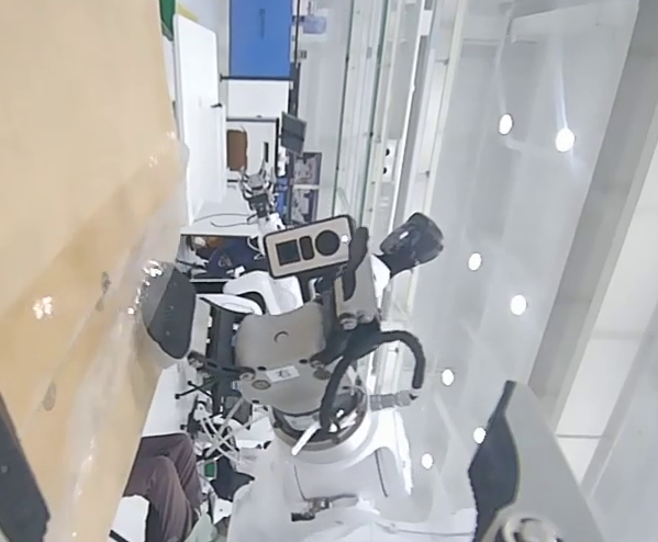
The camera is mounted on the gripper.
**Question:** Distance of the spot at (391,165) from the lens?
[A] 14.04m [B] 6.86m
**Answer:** [B]

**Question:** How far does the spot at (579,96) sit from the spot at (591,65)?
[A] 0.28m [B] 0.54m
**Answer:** [A]

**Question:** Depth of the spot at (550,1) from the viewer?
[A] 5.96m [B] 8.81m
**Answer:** [A]

